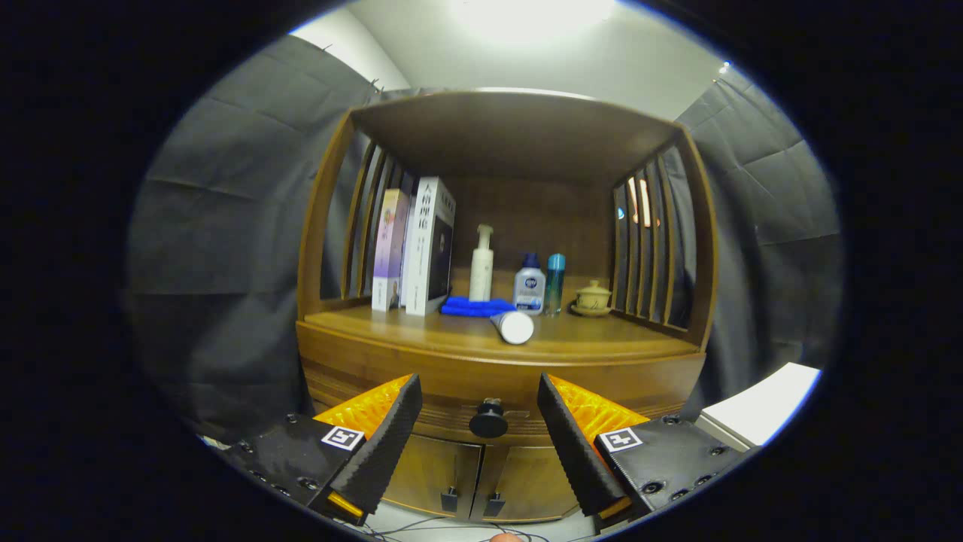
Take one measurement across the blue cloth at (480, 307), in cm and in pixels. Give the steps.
Real size: about 12.7 cm
Endpoints: (442, 305), (515, 309)
Apparent size = sqrt((515 - 442)^2 + (309 - 305)^2) = 73 px
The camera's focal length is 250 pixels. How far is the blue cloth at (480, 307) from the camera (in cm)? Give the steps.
Depth = focal length * real size / apparent size = 250 * 12.7 / 73 = 43.5 cm
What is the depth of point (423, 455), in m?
0.234
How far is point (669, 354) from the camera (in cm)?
22.8
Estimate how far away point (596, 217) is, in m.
0.568
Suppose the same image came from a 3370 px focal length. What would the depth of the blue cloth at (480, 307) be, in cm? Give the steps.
Depth = focal length * real size / apparent size = 3370 * 12.7 / 73 = 586.3 cm
